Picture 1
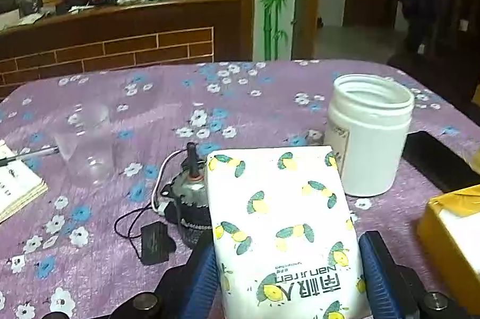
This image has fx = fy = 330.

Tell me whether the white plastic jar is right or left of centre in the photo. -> Right.
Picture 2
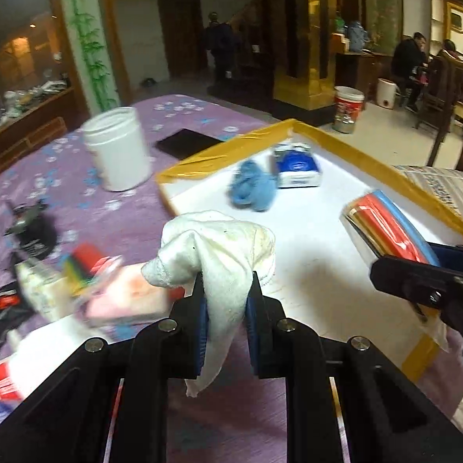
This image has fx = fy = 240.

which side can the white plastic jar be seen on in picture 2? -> Left.
